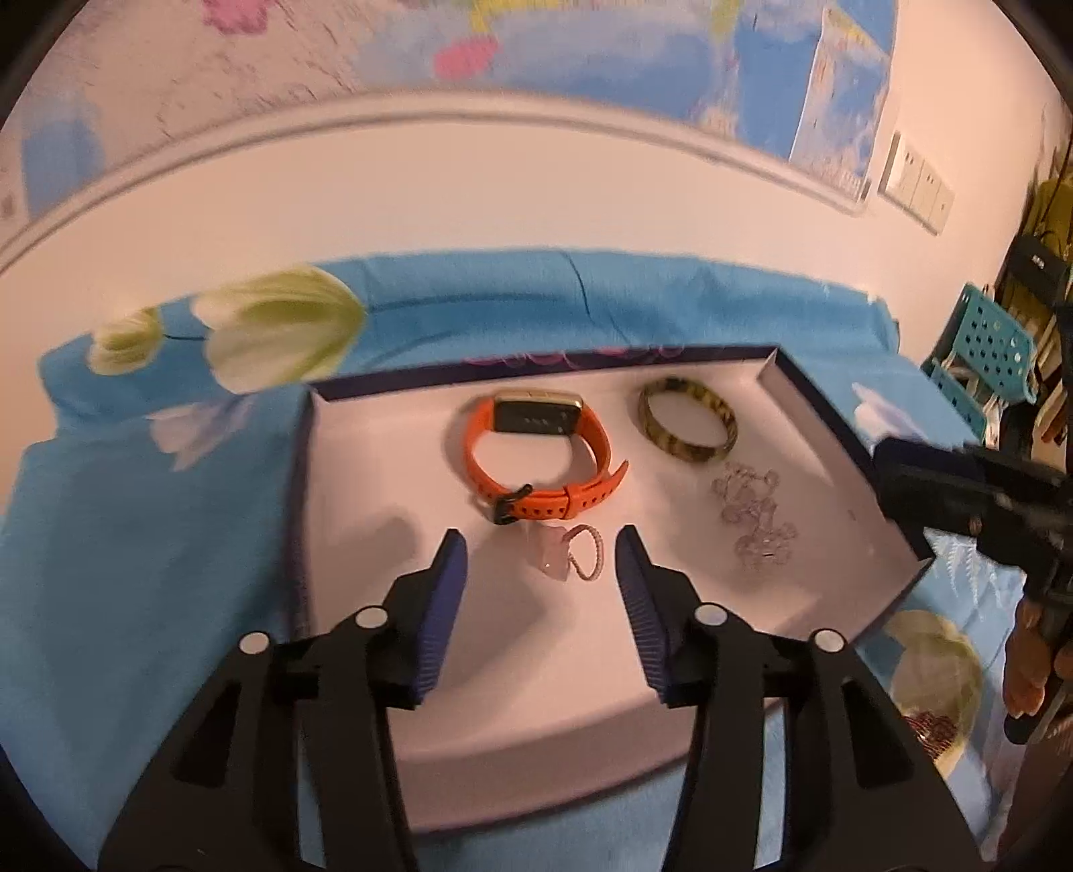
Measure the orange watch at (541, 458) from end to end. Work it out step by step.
True size ≈ 6.6 cm
Endpoints: (503, 392), (574, 516)
Apparent size = sqrt((574 - 503)^2 + (516 - 392)^2) = 143 px
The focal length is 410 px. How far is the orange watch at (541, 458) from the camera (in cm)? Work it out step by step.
Depth = focal length * true size / apparent size = 410 * 6.6 / 143 = 18.9 cm
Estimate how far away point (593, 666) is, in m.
0.134
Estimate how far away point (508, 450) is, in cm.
19.8
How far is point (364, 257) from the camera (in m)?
0.233
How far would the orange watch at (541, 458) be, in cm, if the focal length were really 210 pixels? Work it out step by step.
Depth = focal length * true size / apparent size = 210 * 6.6 / 143 = 9.7 cm
